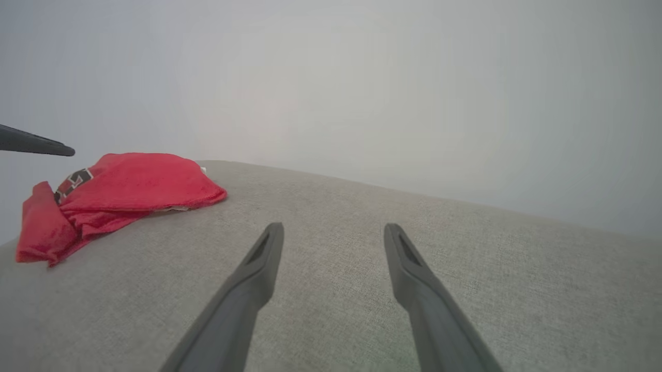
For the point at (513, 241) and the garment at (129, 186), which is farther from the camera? The garment at (129, 186)
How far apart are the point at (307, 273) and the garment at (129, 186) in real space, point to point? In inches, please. 11.4 in
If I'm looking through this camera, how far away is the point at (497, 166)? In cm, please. 43.4 cm
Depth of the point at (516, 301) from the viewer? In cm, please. 17.9 cm
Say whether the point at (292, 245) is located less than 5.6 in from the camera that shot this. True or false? False
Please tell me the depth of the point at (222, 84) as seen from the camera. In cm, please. 64.2 cm
